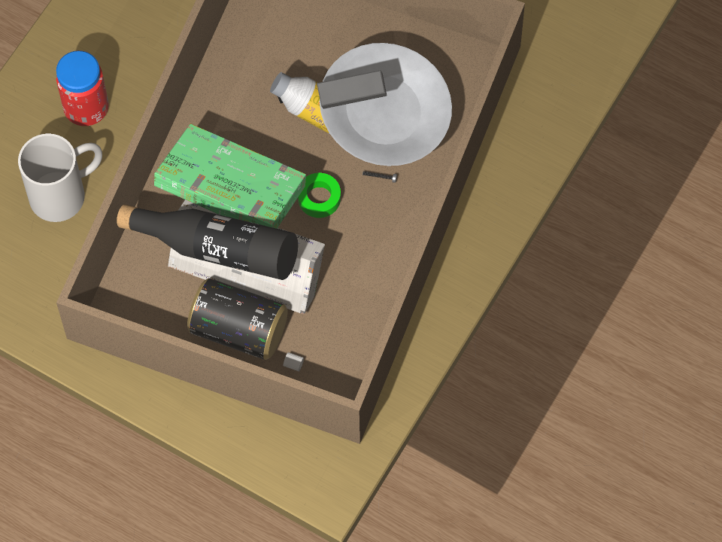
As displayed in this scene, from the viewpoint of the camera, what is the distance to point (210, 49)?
3552mm

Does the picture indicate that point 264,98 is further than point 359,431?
Yes

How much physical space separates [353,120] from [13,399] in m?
1.096

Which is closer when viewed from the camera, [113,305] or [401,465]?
[113,305]

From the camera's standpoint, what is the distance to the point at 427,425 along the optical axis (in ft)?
14.042

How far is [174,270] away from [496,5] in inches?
21.27

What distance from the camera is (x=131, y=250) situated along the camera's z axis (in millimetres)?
3437

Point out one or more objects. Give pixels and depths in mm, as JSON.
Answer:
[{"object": "cap", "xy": [293, 361], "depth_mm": 3355}, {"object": "plate", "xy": [394, 115], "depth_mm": 3458}]

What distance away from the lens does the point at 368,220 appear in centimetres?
345.1

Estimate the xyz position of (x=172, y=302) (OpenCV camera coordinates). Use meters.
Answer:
(-0.241, 0.040, 3.408)

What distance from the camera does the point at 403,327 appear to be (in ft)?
11.021

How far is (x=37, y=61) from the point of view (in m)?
3.550

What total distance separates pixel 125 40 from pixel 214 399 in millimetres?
529

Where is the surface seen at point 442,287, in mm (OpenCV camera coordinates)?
(105, 22, 3416)

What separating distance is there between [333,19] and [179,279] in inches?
16.80

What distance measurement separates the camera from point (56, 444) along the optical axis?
4272 millimetres

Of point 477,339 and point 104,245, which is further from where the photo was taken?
point 477,339

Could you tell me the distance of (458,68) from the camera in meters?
3.538
